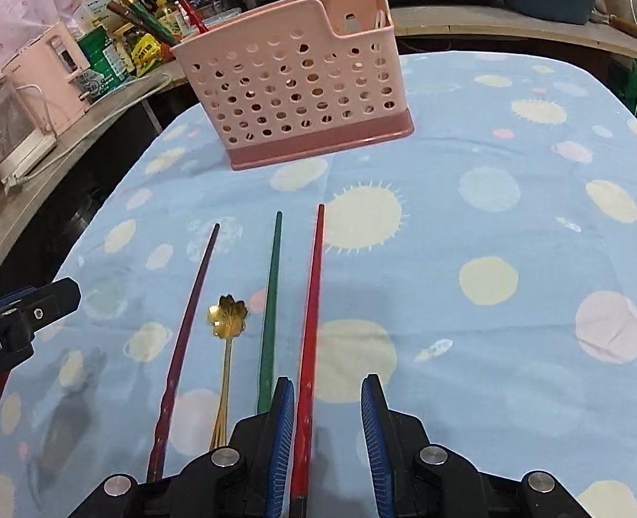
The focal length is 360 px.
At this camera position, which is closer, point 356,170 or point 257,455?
point 257,455

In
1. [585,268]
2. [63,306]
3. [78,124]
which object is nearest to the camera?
[63,306]

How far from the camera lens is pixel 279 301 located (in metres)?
0.23

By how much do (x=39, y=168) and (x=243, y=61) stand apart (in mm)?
505

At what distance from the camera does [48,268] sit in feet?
2.06

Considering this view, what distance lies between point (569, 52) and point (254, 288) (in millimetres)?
697

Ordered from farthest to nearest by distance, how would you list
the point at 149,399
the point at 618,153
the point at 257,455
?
the point at 618,153, the point at 149,399, the point at 257,455

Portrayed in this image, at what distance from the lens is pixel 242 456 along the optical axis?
0.07 m

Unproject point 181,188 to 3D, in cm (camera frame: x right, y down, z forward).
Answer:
(-14.9, -7.9, 36.9)

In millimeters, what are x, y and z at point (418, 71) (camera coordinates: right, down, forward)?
(129, -254, 421)

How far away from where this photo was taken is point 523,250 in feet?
0.65

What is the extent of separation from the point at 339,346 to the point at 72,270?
33.0 centimetres

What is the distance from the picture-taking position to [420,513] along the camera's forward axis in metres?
0.06

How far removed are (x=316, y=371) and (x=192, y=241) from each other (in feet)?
0.56

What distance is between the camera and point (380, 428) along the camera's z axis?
0.09m

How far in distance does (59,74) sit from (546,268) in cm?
92.4

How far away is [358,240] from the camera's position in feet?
0.79

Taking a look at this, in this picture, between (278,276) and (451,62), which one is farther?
(451,62)

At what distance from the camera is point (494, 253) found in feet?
0.66

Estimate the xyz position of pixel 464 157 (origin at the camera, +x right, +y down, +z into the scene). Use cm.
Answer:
(11.8, -8.6, 27.0)

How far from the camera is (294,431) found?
0.544 ft

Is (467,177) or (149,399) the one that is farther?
(467,177)

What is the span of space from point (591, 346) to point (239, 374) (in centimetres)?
20.0
